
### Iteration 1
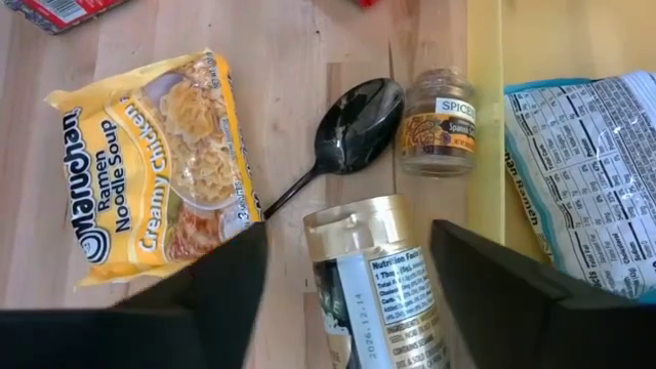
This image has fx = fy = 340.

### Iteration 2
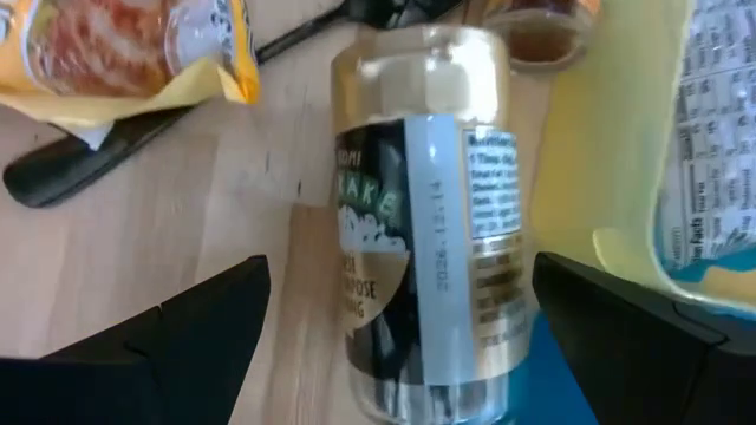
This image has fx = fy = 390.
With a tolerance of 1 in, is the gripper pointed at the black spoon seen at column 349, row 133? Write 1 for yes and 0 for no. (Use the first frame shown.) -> 1
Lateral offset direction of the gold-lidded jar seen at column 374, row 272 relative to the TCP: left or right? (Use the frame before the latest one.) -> I'd say right.
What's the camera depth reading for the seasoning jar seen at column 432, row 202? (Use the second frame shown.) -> 3.9 in.
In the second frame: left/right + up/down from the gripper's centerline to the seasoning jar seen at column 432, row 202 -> Move 0.2 in right and 0.9 in up.
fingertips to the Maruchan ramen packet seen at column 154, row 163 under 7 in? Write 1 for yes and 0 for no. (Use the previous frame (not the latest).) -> 1
